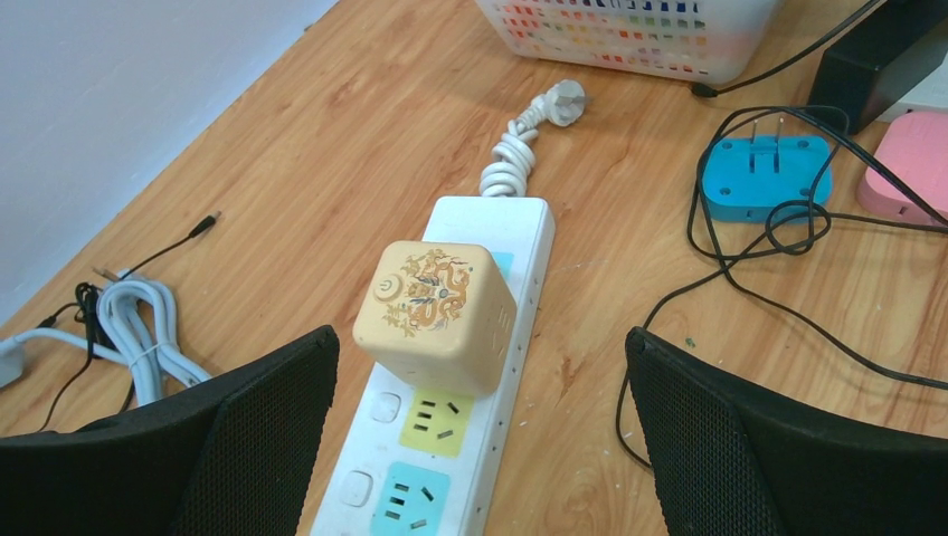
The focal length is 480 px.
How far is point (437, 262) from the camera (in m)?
0.22
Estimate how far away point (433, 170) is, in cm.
38.8
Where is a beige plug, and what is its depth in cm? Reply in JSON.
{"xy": [436, 317], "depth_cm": 20.5}
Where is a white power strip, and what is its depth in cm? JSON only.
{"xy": [403, 490], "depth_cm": 23.2}
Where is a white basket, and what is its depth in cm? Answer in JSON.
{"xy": [676, 39], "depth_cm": 30.8}
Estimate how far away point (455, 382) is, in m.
0.22
